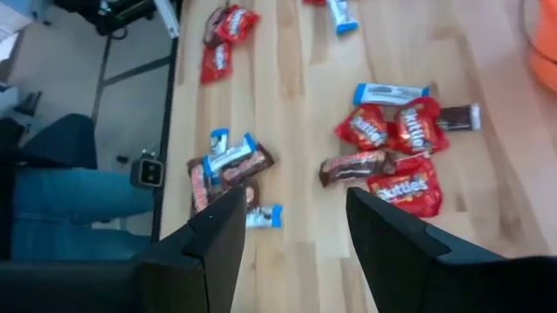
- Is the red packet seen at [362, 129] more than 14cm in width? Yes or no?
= no
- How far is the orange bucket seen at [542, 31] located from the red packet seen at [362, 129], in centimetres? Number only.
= 18.3
